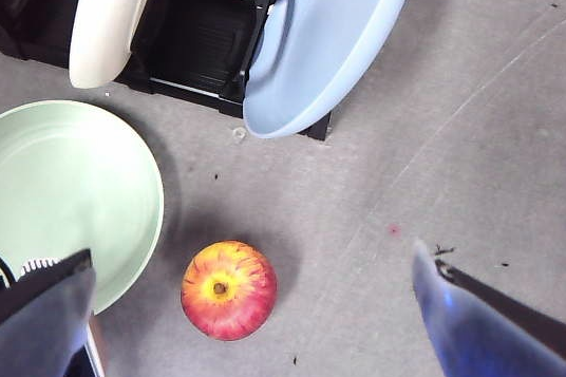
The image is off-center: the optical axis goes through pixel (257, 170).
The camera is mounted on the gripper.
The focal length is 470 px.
Roughly where is the apple relative to the camera, in cm? Use x right, y down, z forward for the axes and give x, y, z.
Answer:
(-2.0, 8.4, 33.7)
